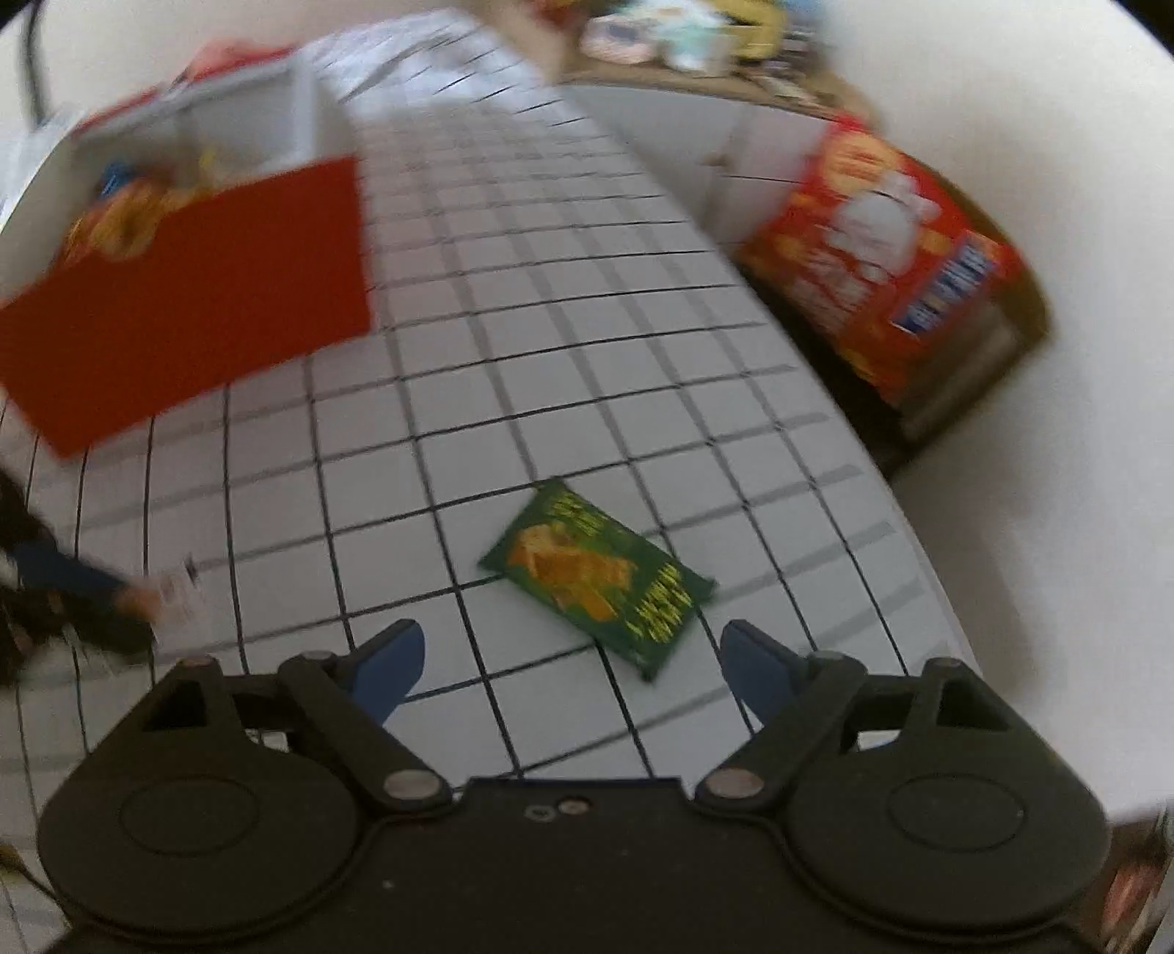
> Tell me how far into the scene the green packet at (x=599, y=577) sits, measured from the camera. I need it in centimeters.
around 21 cm
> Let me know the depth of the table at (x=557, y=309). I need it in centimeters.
around 30 cm
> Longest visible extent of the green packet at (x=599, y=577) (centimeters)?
around 8 cm
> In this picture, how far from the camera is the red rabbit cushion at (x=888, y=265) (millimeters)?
around 634 mm
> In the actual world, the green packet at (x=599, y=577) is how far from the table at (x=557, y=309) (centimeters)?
around 16 cm
